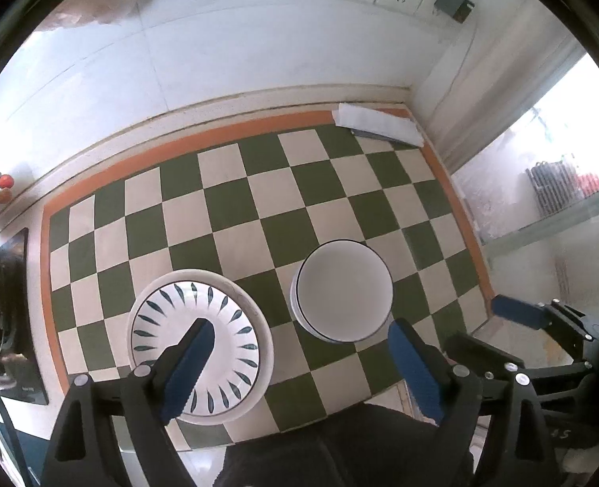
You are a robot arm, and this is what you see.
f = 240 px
- the spot at pixel (x=132, y=202) minus the spot at pixel (x=235, y=316) depth (inches): 2
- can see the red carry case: False
- folded white cloth in frame: True
